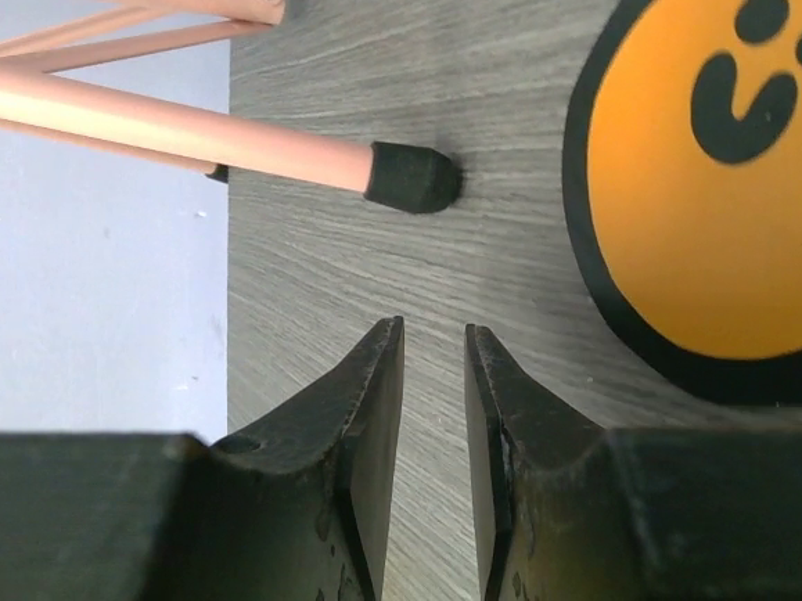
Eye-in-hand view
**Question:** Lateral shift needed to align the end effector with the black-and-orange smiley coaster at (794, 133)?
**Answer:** 64 millimetres to the right

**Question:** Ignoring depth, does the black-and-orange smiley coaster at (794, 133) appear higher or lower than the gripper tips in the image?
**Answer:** higher

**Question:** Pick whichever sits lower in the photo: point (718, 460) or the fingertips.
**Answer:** point (718, 460)

